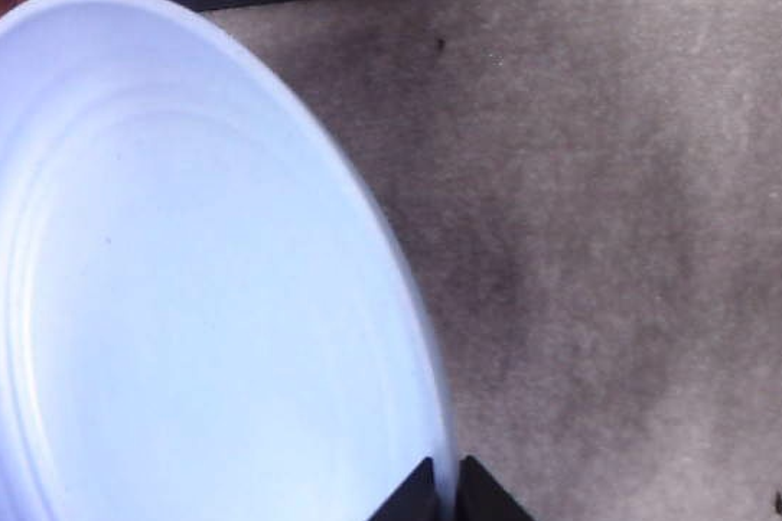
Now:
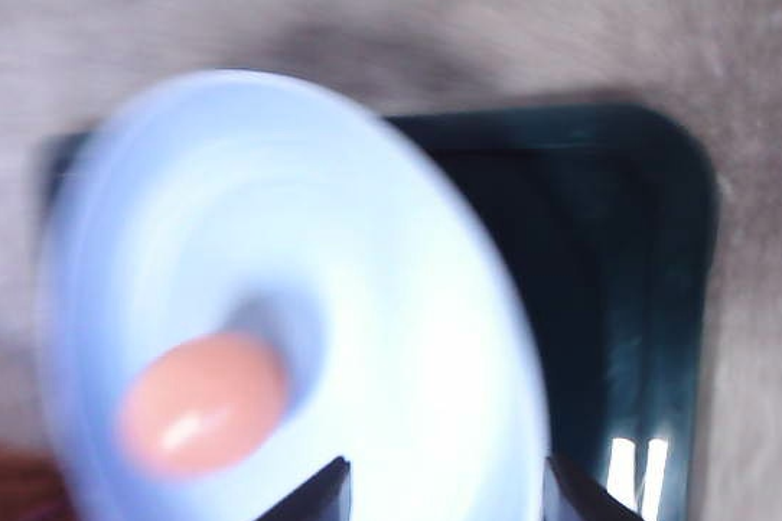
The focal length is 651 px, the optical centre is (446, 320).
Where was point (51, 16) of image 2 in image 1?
out of view
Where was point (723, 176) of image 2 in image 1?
out of view
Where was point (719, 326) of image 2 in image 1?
out of view
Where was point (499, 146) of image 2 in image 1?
out of view
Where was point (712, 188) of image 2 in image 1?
out of view
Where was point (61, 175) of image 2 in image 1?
out of view
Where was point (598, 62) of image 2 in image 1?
out of view
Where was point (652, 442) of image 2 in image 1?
out of view
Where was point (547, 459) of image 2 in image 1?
on the gripper
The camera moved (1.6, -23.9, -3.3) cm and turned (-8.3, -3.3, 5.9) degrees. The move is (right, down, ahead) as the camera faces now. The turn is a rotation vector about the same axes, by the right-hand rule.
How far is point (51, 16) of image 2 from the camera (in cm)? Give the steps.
Same point in image 1: out of view, so can't triangulate
Depth ≈ 26.3 cm
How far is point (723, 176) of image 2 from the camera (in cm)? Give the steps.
Same point in image 1: out of view, so can't triangulate
Depth ≈ 15.2 cm
